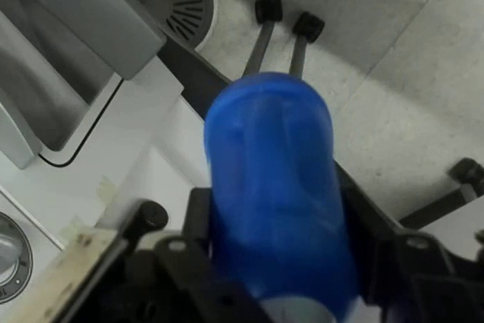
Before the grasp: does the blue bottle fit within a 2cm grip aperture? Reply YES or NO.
NO

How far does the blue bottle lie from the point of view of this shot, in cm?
13.5cm

